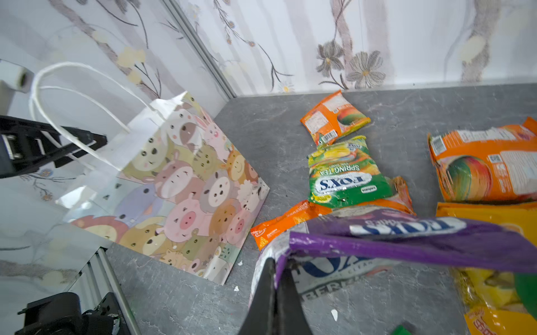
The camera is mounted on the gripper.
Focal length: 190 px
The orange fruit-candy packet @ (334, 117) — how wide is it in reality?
approximately 0.119m

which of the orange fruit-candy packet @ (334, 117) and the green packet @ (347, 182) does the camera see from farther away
the orange fruit-candy packet

